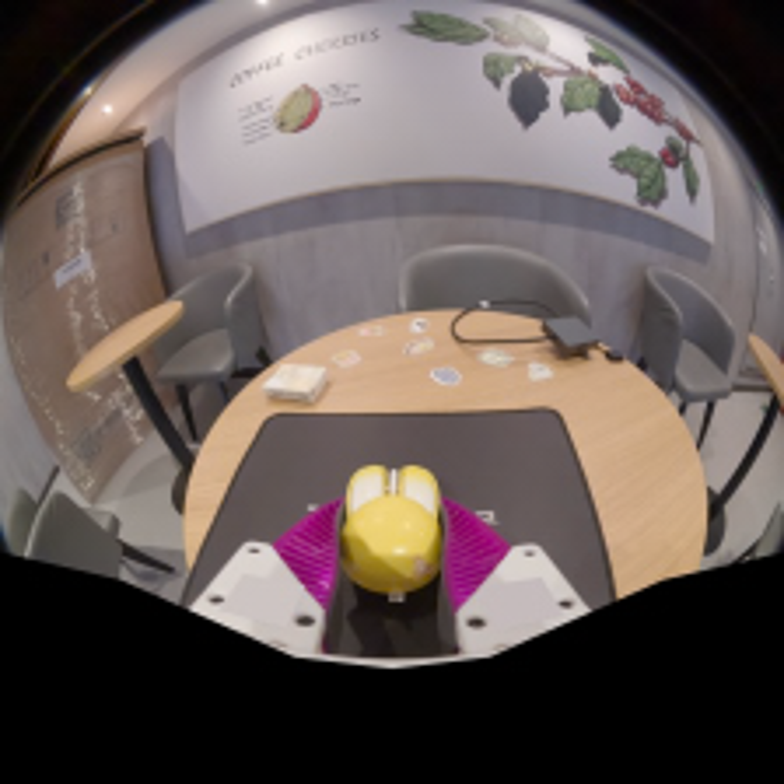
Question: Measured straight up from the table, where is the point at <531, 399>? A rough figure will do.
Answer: 0in.

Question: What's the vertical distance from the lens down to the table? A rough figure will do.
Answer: 8in.

